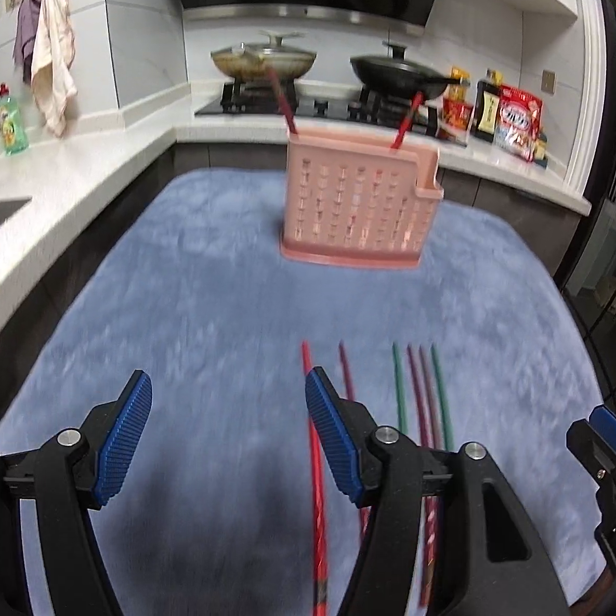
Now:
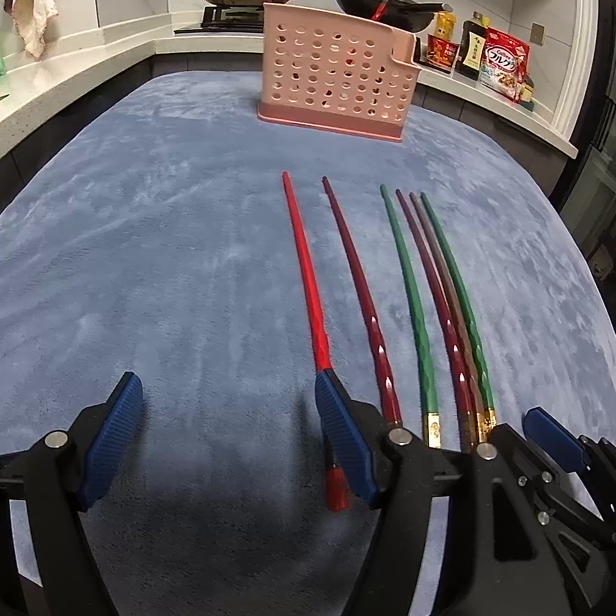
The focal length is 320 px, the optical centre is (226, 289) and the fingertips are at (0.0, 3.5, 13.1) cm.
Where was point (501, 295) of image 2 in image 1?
[489, 444]
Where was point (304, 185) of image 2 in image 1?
[321, 354]
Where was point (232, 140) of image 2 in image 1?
[255, 292]
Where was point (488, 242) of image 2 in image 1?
[489, 385]
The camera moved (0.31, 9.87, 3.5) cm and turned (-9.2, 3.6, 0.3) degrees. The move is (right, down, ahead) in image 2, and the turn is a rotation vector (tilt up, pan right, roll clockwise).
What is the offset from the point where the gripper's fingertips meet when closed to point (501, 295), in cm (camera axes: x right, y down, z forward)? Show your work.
Match in image 1: (489, 444)
Lens distortion: too large to triangulate
Depth by eye: about 18.2 cm
Right of the camera: about 21.6 cm
Down from the camera: about 0.4 cm
From the fingertips = (right, down, depth) - fingertips = (21.6, 0.4, 18.2) - (0.0, 3.5, 13.1) = (21.6, -3.1, 5.1) cm
Would closing now pinch that exact spot? no
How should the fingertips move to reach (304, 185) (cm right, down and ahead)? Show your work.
Match in image 1: (321, 354)
Lens distortion: too large to triangulate
Depth by eye: about 24.8 cm
Right of the camera: about 6.4 cm
Down from the camera: about -8.5 cm
From the fingertips = (right, down, depth) - fingertips = (6.4, -8.5, 24.8) - (0.0, 3.5, 13.1) = (6.4, -12.0, 11.7) cm
Would closing now pinch that exact spot? no
